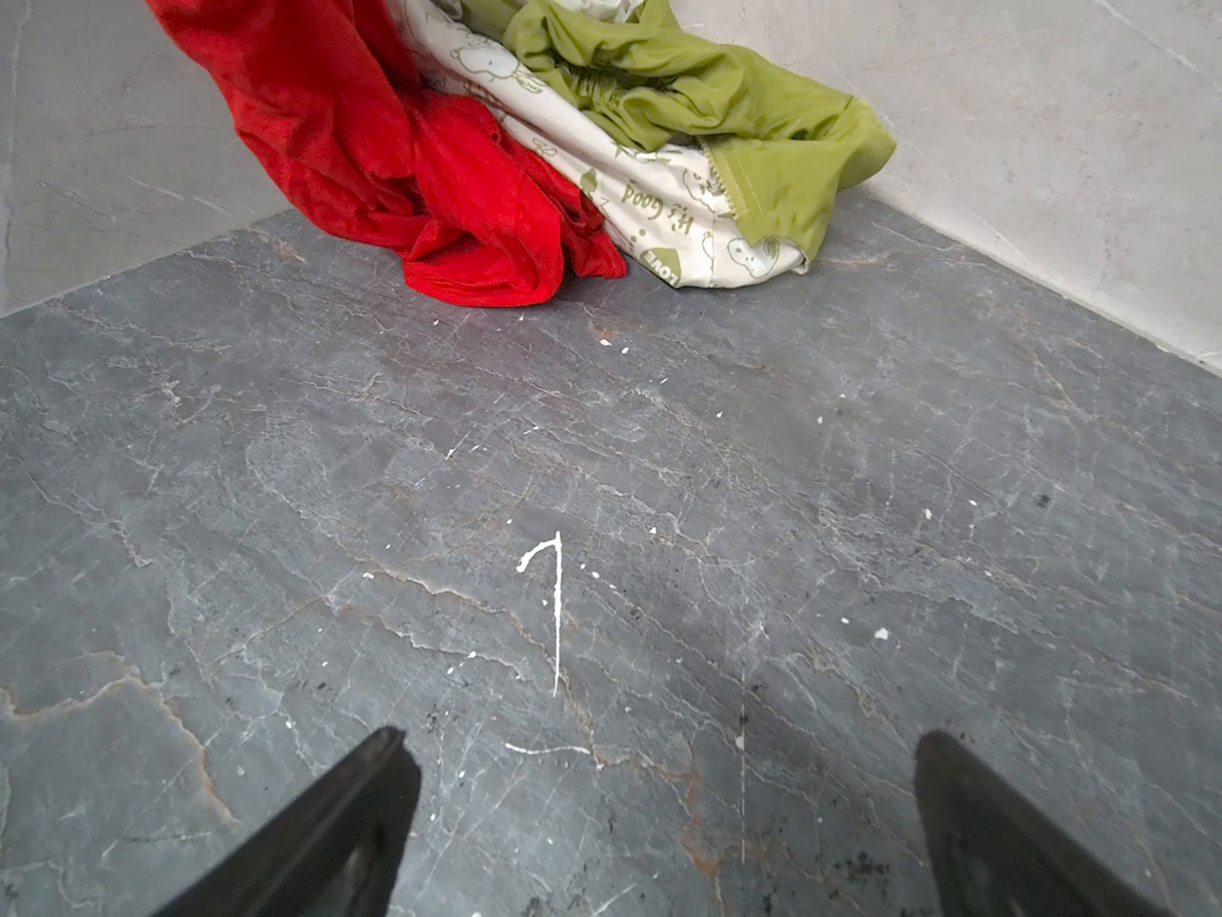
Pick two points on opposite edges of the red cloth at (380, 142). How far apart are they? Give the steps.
Actual size ≈ 9.8 cm
Opposite edges: (308, 217), (430, 91)
Size in the image = √((430 − 308)² + (217 − 91)²) = 175 px
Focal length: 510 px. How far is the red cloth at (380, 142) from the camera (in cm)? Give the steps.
Distance = focal length × actual size ÷ size in the image = 510 × 9.8 ÷ 175 = 28.6 cm
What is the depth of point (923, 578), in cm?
24.2
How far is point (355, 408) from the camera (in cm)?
28.6
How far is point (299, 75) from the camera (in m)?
0.244
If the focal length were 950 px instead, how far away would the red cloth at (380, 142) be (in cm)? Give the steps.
Distance = focal length × actual size ÷ size in the image = 950 × 9.8 ÷ 175 = 53.2 cm
